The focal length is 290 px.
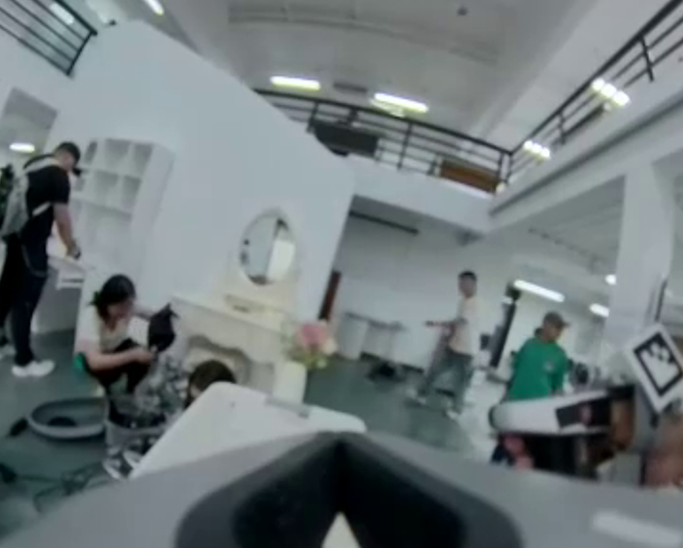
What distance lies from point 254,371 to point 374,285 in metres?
2.905

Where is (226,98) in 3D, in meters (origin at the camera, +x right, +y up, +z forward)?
(-1.017, 1.579, 2.261)

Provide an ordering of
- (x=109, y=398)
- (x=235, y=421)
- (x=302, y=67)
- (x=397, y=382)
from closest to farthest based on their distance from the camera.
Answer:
(x=235, y=421) < (x=109, y=398) < (x=397, y=382) < (x=302, y=67)

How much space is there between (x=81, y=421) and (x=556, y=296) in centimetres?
723.0

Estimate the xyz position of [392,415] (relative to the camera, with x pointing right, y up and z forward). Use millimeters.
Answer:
(544, -1505, 2834)

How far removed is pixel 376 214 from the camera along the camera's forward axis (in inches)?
181.71

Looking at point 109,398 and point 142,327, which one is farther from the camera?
point 142,327

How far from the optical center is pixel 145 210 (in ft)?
7.058

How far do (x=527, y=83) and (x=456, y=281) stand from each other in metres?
3.320

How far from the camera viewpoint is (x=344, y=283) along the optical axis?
4689 millimetres

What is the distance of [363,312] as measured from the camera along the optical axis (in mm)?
4663

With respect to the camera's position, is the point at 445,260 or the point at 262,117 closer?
the point at 262,117

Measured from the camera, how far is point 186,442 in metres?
0.303

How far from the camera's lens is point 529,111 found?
13.139 ft

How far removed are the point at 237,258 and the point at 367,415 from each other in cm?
193.0

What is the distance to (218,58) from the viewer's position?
484.7cm

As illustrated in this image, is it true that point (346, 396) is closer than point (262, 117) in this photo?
No

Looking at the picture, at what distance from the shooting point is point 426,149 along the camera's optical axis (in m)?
4.029

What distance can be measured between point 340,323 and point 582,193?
3.643m

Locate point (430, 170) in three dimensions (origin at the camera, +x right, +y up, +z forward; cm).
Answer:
(127.1, 149.1, 394.6)

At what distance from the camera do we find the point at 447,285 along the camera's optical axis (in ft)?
15.243

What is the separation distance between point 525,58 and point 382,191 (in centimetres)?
317.2

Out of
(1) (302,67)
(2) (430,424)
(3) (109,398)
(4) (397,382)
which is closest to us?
(3) (109,398)
